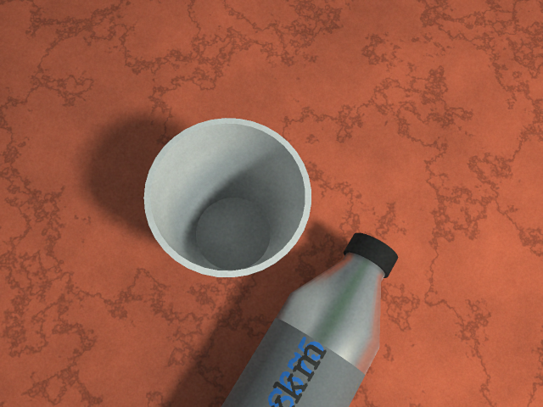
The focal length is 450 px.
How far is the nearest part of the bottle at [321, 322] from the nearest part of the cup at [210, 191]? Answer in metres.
0.022 metres.
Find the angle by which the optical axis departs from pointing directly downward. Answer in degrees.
16 degrees.
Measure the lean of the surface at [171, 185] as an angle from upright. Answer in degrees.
8 degrees.
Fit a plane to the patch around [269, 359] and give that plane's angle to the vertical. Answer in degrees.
42 degrees.
